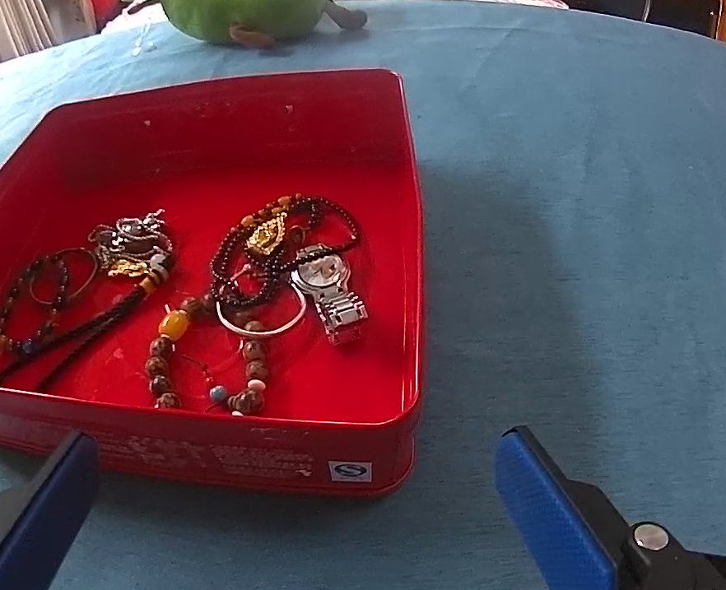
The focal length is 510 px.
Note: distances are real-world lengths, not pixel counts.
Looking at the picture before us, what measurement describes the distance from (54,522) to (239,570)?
0.390 feet

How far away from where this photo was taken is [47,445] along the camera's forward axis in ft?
0.61

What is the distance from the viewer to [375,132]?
317 millimetres

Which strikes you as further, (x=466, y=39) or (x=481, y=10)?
(x=481, y=10)

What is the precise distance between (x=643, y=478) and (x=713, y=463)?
43mm

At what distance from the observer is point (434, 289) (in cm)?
26.2

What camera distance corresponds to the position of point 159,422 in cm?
15.1

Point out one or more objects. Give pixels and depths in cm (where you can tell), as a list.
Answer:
- dark bead bracelet (34, 298)
- brown bead strand (166, 355)
- silver watch (335, 298): 24.7 cm
- gold pendant (269, 236): 27.8 cm

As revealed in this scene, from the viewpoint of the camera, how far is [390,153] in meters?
0.33

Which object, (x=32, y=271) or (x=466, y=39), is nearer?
(x=32, y=271)

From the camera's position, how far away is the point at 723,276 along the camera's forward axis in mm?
260

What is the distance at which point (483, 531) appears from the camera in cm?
18.3

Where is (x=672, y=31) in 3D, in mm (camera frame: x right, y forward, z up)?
(437, 528, 351)

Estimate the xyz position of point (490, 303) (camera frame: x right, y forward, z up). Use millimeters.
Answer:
(66, 255, -4)

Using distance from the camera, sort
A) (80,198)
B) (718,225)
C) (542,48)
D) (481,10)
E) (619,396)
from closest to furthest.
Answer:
(619,396)
(718,225)
(80,198)
(542,48)
(481,10)

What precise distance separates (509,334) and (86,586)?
22.7 centimetres

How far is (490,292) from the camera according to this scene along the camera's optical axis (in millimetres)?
259

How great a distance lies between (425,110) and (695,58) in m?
0.41
